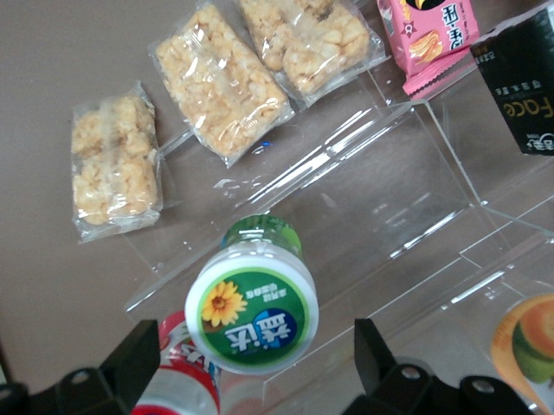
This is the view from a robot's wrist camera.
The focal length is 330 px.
what is distance of the spot at pixel (84, 15) to the camera
A rough figure will do. Don't use digits. two hundred seventy-three millimetres
Is the camera more than 170 millimetres away from the spot at pixel (222, 154)? yes
What's the distance between the spot at pixel (84, 15) and the spot at pixel (105, 293)? A rough figure will do. Don't use digits. two hundred forty-six millimetres
How far away does the spot at pixel (258, 308) sit from the point where this was shot? A rough figure will do. Don't use digits. one hundred thirty-four millimetres
Guess how far the spot at pixel (93, 79) is from the lens. A rough figure will do. Don't use digits. two hundred eighty-two millimetres
